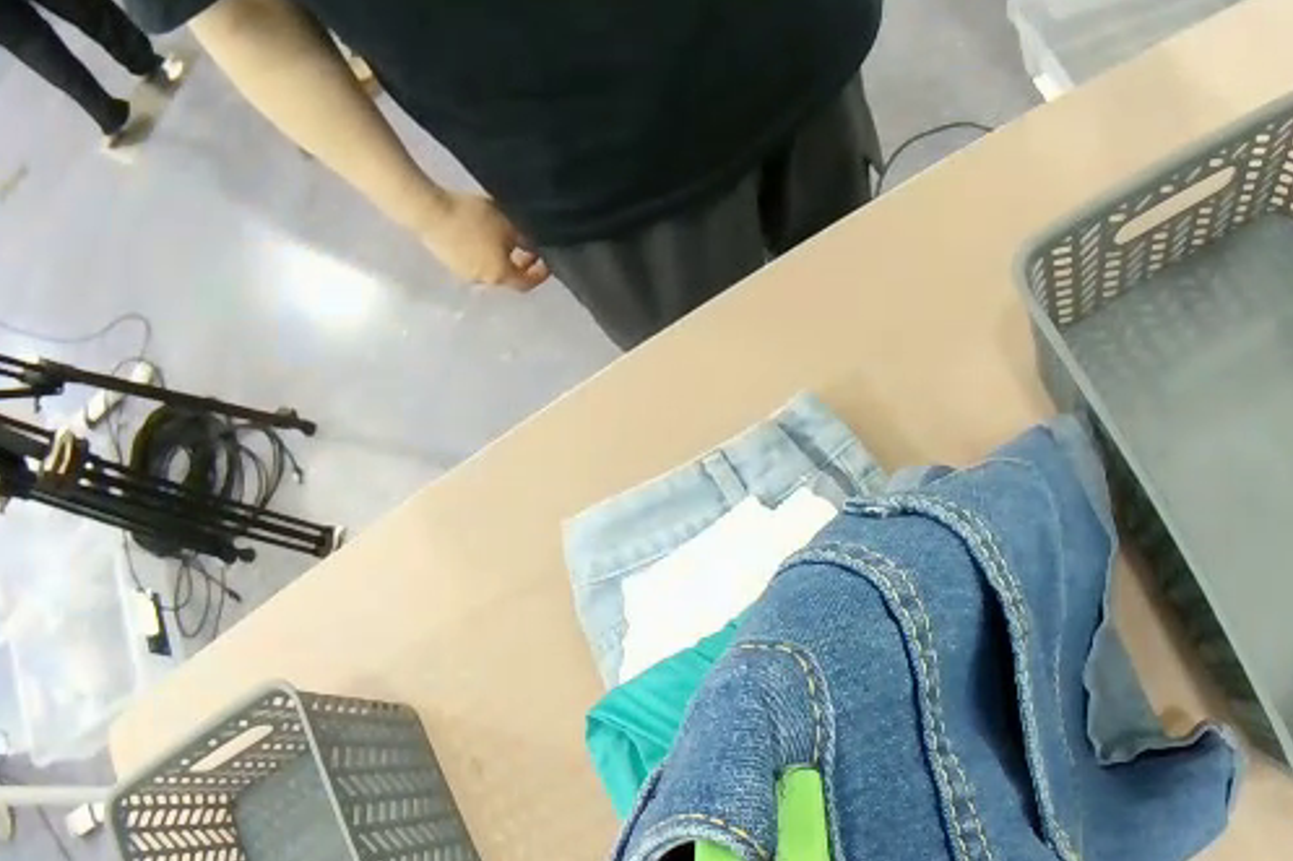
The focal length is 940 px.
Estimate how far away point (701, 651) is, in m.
0.486
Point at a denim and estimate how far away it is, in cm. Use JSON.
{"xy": [802, 448], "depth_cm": 52.9}
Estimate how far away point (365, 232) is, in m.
1.869
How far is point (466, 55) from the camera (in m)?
0.512
